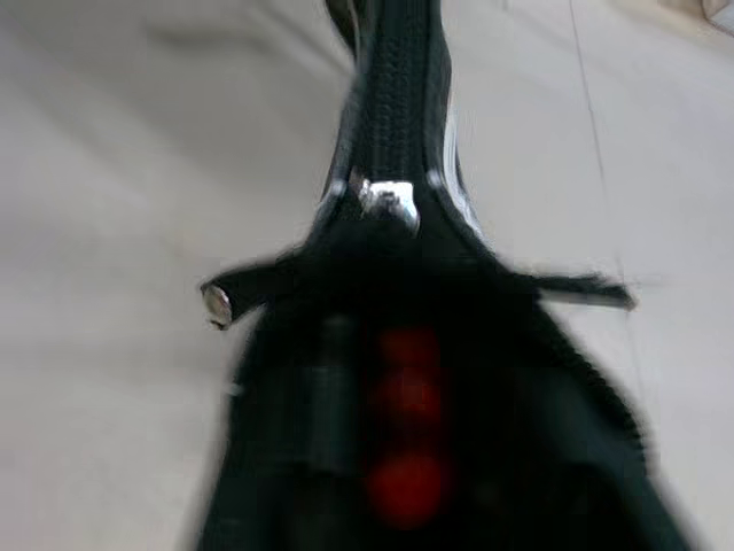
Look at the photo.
- From the camera's viewpoint, is the point at (96, 358) closer in than the point at (422, 201)? Return a boolean.
- False
- how far away is the point at (272, 33) from the camera in this shot
I need it in inches.
- ~8.8 in.
- From the point at (422, 201), how far is the point at (272, 33) in inches?
- ~7.3 in.
- From this vantage point, how far off is the point at (103, 522) in inches?
- ~5.5 in.
- which one is more distant the point at (567, 18) or the point at (91, 272)
- The point at (567, 18).
- Work out how far the point at (145, 383) is from the camera's viewpoint. I need it in inches.
- ~6.2 in.
